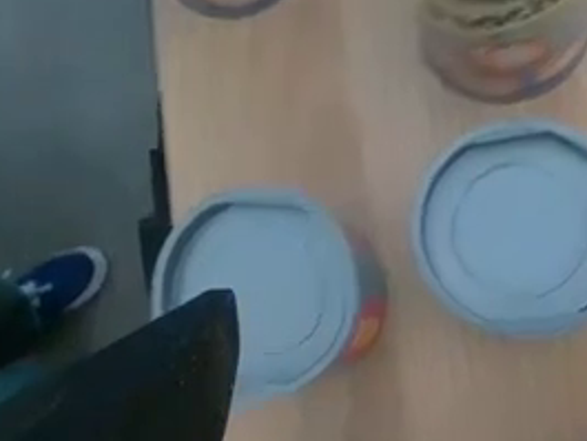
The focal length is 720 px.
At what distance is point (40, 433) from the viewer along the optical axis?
68mm

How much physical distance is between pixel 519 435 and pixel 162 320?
19.0 cm

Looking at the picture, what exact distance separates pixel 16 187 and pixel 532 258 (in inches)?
57.17

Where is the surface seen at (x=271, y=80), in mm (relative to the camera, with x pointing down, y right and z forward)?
(-56, -8, 292)

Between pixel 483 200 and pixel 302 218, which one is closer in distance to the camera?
pixel 483 200

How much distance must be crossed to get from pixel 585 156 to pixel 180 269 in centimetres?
13.1

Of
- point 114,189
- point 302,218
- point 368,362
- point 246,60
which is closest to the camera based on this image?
point 302,218

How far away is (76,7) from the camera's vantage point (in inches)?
60.69

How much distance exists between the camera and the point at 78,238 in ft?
4.776

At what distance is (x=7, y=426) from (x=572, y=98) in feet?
0.778

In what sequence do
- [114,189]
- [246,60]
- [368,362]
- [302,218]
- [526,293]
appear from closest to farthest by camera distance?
[526,293], [302,218], [368,362], [246,60], [114,189]

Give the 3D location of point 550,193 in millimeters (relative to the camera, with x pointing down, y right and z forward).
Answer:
(-8, 75, 202)

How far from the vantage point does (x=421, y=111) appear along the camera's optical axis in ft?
0.898

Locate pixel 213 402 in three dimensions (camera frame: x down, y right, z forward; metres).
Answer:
(0.024, -0.010, 0.097)

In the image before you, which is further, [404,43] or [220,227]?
[404,43]

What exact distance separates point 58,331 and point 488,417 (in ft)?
4.251

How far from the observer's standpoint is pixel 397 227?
0.886 ft

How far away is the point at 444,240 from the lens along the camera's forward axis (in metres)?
0.209

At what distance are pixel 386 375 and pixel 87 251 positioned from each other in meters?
1.225

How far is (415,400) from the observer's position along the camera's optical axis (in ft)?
0.850

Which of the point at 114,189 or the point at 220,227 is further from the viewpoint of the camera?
the point at 114,189

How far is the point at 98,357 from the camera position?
0.084m

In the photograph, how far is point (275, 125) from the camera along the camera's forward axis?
0.948 feet
